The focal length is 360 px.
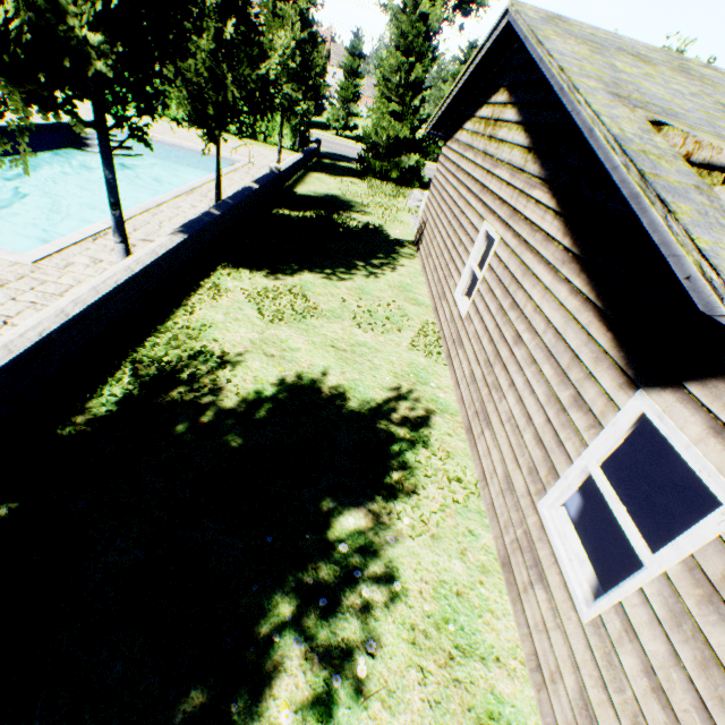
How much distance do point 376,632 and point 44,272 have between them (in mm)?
8026

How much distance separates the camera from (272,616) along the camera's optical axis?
326cm

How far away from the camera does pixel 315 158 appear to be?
24250 mm

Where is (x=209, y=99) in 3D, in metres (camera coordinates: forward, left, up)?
(10.34, 4.38, 7.52)

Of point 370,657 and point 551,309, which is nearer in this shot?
point 370,657

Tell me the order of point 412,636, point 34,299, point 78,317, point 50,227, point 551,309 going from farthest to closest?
point 50,227, point 34,299, point 78,317, point 551,309, point 412,636

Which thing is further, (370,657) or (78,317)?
(78,317)

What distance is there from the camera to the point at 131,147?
60.8 ft

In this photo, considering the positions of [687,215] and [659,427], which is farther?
[659,427]

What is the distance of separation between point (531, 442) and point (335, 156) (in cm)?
2796

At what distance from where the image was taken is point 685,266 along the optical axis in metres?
2.08

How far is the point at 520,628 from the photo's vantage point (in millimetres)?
3590

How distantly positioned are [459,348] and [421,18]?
67.6 feet

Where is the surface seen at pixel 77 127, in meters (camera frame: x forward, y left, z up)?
(5.25, 4.13, 3.41)

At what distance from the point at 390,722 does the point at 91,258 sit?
351 inches

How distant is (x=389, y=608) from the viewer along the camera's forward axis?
139 inches

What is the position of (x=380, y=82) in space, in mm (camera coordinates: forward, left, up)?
(19703, -954, 15239)

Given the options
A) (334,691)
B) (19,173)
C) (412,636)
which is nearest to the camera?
(334,691)

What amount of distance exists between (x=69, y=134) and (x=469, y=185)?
19.0 metres

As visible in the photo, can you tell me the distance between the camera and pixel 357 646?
3.23 m

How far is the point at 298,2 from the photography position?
48.0ft

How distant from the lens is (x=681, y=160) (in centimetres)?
277

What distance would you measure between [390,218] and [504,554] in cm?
1471
